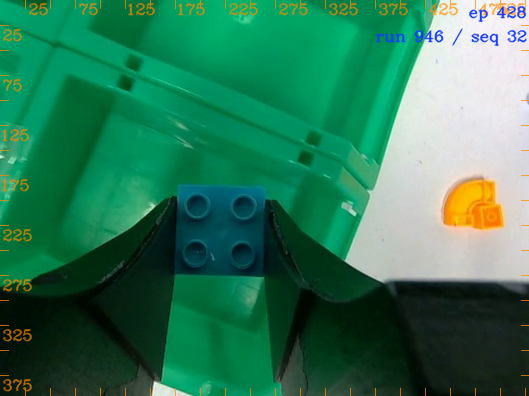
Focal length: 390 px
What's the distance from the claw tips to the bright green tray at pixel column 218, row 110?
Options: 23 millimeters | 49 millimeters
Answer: 49 millimeters
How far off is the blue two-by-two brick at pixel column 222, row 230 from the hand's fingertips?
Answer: 17 millimeters
